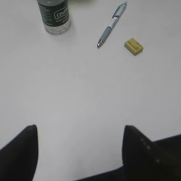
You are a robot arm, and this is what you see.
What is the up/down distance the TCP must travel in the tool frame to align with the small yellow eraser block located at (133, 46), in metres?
0.004 meters up
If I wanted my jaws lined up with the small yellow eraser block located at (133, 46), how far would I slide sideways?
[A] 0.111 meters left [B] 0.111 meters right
[B]
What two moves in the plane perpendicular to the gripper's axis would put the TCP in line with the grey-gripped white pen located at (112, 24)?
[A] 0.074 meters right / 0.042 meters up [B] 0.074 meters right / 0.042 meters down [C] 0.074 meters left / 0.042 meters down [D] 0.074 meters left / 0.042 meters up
[A]
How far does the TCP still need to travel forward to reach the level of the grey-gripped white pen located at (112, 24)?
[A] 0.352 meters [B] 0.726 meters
[A]
